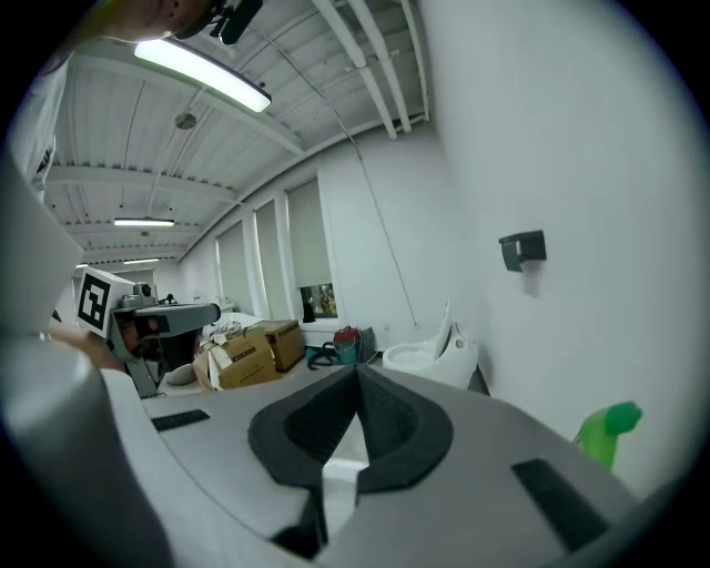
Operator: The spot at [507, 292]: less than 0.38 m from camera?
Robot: no
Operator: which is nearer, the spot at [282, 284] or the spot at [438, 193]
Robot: spot at [438, 193]
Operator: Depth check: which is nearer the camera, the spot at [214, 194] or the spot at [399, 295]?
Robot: spot at [399, 295]
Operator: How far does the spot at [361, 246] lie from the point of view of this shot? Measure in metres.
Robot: 1.91
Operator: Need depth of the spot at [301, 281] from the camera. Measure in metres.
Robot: 2.47
